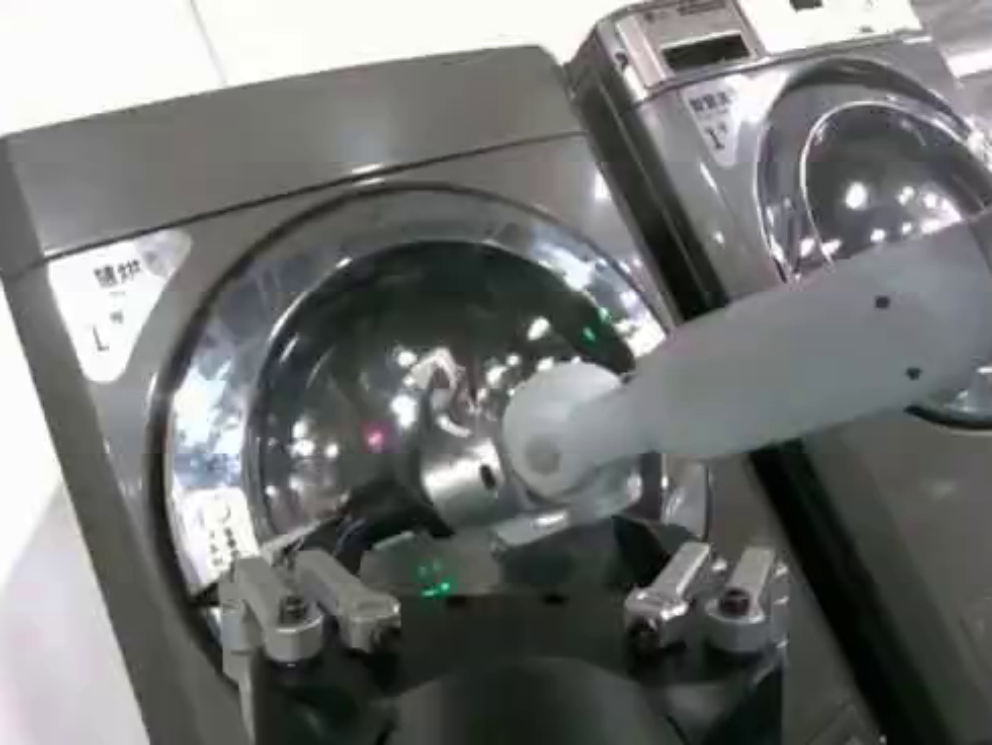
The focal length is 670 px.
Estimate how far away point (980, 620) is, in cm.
80.0
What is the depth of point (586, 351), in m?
0.758
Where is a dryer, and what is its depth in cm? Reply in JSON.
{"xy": [306, 254], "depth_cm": 68.0}
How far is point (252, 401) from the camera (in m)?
0.609
